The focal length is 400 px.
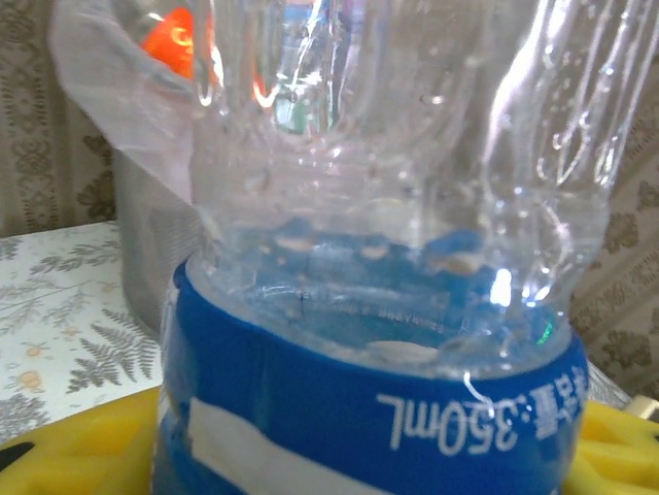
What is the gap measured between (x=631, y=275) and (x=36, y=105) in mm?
803

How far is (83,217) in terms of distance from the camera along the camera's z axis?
1.591 feet

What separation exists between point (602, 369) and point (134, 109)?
2.591 feet

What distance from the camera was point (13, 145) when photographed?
0.386 metres

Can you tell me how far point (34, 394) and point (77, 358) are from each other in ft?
0.136

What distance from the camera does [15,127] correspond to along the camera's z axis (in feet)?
1.234

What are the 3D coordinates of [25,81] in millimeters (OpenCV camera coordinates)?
(-277, -149, 357)

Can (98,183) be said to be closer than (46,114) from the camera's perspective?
No

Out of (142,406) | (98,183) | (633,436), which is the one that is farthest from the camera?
(98,183)

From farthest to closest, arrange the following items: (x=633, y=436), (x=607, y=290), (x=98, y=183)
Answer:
(x=607, y=290), (x=98, y=183), (x=633, y=436)

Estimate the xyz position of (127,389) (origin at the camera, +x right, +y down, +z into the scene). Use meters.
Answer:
(-0.043, 0.029, 0.083)

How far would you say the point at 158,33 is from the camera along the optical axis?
0.759ft

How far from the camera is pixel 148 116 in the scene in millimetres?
200

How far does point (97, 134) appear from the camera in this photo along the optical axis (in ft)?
1.407

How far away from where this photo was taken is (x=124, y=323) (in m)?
0.401

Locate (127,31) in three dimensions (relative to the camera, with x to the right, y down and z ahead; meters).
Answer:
(-0.117, -0.123, 0.225)

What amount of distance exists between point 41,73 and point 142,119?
0.249 meters

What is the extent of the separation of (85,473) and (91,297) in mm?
397

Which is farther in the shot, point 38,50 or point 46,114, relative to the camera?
point 46,114

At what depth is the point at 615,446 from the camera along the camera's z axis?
69mm

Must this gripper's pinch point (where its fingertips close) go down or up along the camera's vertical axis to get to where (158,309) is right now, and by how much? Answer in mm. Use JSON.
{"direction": "down", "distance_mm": 22}

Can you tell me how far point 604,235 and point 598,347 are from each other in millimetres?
195

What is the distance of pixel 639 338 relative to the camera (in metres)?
0.630

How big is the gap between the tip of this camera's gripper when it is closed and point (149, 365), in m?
0.345

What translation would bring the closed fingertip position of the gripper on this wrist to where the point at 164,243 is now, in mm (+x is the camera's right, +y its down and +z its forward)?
(-132, -38, 214)

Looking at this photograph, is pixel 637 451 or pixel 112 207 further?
pixel 112 207

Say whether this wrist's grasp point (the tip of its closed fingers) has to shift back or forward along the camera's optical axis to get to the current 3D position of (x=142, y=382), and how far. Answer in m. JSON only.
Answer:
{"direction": "forward", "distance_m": 0.272}
